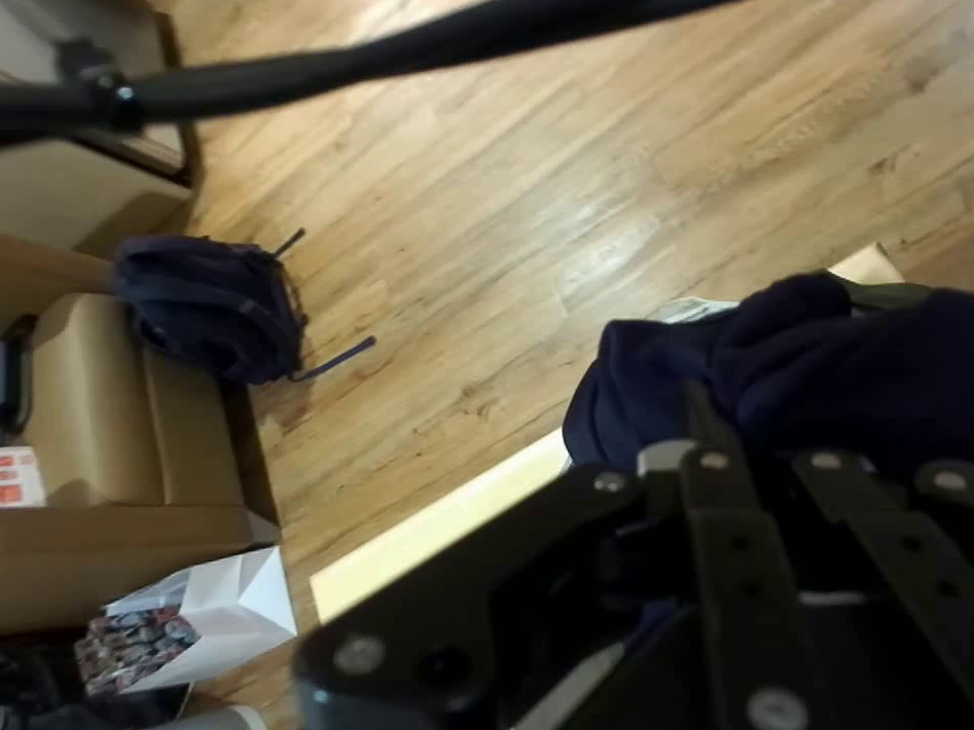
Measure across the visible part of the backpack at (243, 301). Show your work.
Real size ≈ 36.8 cm
Endpoints: (241, 244), (246, 383)
Size in the image = √((246 − 241)² + (383 − 244)²) = 139 px
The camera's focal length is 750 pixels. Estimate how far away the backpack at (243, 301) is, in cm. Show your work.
Depth = focal length × real size ÷ size in the image = 750 × 36.8 ÷ 139 = 198.6 cm
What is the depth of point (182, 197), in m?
2.340
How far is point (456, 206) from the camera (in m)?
1.893
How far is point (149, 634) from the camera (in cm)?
175.1
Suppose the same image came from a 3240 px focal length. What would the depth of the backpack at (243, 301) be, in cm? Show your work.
Depth = focal length × real size ÷ size in the image = 3240 × 36.8 ÷ 139 = 857.8 cm
